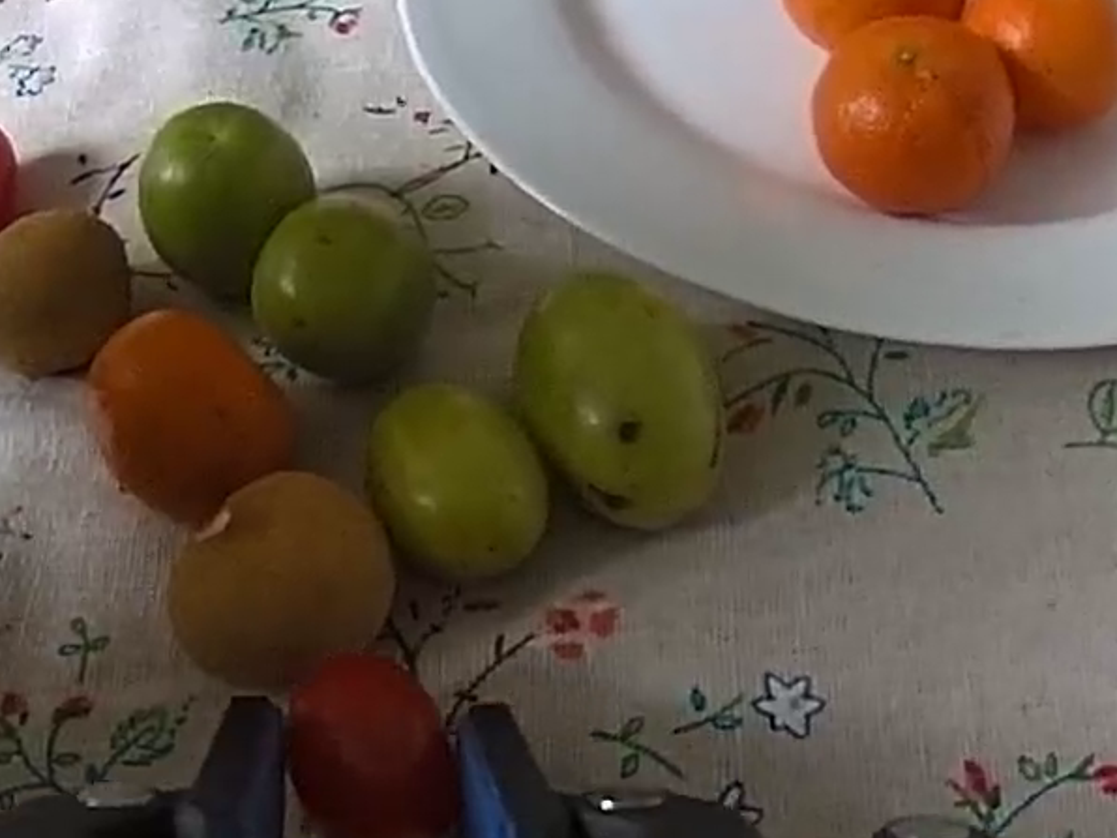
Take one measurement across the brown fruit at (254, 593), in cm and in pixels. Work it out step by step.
True span ≈ 3.1 cm
Endpoints: (175, 635), (381, 527)
Apparent span = √((381 - 175)² + (635 - 527)²) = 233 px
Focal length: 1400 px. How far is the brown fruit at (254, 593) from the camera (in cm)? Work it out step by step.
Depth = focal length · true span / apparent span = 1400 · 3.1 / 233 = 18.6 cm
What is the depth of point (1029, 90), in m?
0.205
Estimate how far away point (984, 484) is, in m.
0.187
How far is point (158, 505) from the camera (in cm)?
19.7
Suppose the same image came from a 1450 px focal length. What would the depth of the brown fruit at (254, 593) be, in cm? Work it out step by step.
Depth = focal length · true span / apparent span = 1450 · 3.1 / 233 = 19.3 cm
